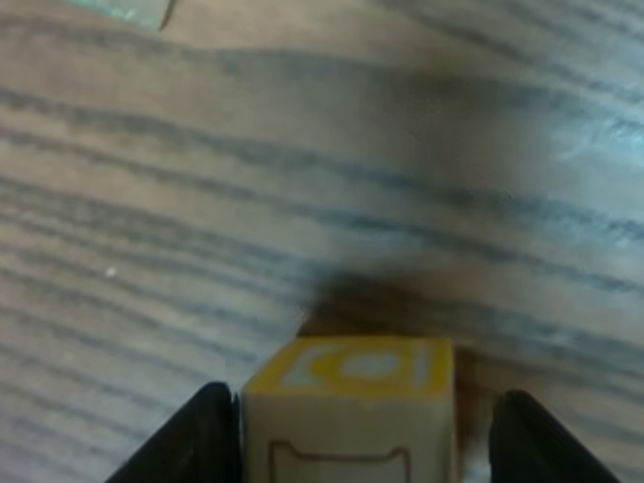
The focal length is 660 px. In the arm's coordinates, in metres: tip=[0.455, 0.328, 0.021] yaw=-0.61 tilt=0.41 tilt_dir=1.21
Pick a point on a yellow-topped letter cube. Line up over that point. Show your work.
Yellow-topped letter cube: at (349, 377)
Going straight down, the gripper lands at: (378, 422)
Offset right in the image ≈ -0.004 m
Offset up in the image ≈ 0.007 m
Image right, in the arm's axes = (cos(yaw), sin(yaw)) = (cos(-0.61), sin(-0.61)) = (0.820, -0.573)
Image up, in the arm's axes = (-sin(yaw), cos(yaw)) = (0.573, 0.820)
Move = offset right × image right + offset up × image up = -0.004 × (0.820, -0.573) + 0.007 × (0.573, 0.820) = (0.001, 0.008) m
Target = tip + move = (0.455, 0.328) + (0.001, 0.008) = (0.456, 0.336) m
Length of the move = √(0.001² + 0.008²) = 0.008 m
Lined up before the move (within 0.02 m)? 0.008 < 0.02, so yes
